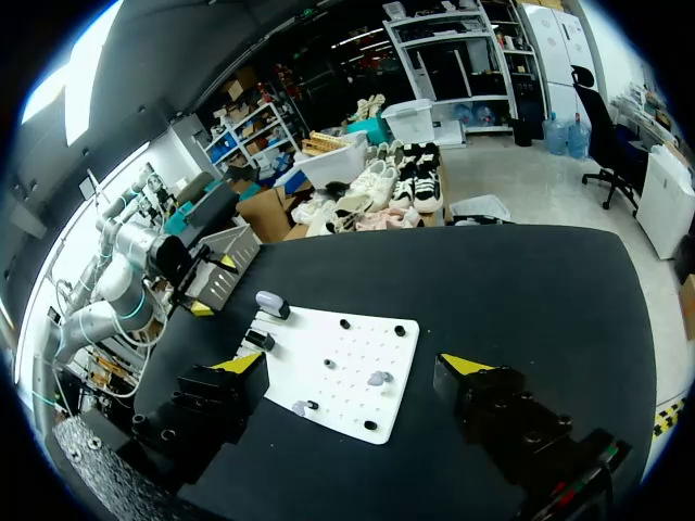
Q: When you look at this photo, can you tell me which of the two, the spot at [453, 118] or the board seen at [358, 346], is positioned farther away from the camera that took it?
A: the spot at [453, 118]
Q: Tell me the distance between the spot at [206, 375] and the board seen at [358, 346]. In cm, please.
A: 23.7 centimetres
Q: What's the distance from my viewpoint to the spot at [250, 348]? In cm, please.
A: 36.0 centimetres
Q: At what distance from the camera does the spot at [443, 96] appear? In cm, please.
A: 202.5 centimetres
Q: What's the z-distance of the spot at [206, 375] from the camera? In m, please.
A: 0.066 metres
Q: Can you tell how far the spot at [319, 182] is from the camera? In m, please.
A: 1.307 metres
